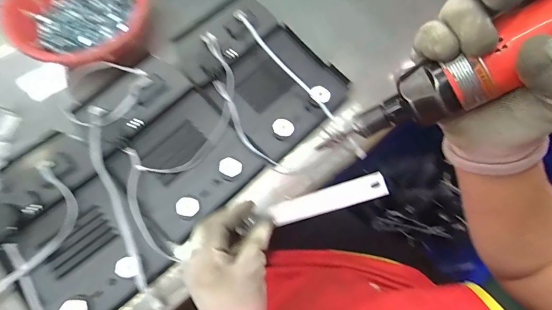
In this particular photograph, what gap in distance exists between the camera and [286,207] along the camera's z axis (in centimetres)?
35.2

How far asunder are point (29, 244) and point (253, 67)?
1.194 feet

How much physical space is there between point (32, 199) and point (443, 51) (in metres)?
0.450

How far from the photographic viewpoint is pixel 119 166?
42.1 centimetres

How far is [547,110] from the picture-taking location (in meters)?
0.196

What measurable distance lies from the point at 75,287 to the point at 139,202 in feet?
0.393

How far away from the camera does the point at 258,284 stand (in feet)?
1.048

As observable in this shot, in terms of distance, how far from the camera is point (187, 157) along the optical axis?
1.445ft

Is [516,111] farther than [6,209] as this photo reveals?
No

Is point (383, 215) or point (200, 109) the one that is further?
point (383, 215)

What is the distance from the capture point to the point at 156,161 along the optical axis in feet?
1.426

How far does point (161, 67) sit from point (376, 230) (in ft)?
2.607

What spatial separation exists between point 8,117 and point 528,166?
1.913ft

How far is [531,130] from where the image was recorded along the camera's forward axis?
214mm

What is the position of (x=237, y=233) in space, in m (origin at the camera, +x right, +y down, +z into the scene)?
(-0.038, 0.078, 0.340)

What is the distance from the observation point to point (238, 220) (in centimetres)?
32.6

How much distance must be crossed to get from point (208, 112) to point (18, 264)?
285 millimetres

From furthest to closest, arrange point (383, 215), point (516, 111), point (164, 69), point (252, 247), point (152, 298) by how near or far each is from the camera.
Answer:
point (383, 215) > point (164, 69) > point (152, 298) > point (252, 247) > point (516, 111)

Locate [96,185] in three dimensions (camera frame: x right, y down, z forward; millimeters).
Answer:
(-222, 38, 425)

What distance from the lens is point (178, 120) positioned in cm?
45.7

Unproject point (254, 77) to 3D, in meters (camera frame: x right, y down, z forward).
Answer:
(-0.032, -0.116, 0.514)

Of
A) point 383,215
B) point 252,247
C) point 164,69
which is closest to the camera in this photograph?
point 252,247

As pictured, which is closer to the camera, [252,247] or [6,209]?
[252,247]
